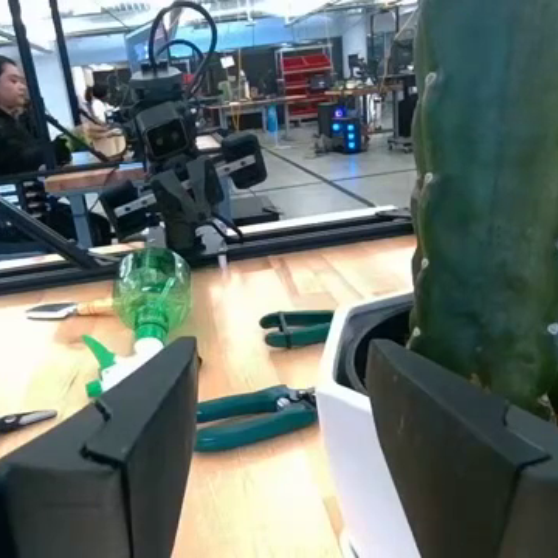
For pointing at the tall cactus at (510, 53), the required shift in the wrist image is up.
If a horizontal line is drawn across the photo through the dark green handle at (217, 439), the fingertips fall above it.
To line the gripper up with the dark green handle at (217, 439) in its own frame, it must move 183 millimeters down.
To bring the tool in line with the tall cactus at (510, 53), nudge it right.
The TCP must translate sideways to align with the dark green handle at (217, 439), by 28 millimeters to the left.
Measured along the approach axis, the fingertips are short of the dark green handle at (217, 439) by 203 millimeters.
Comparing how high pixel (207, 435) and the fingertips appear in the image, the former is lower.
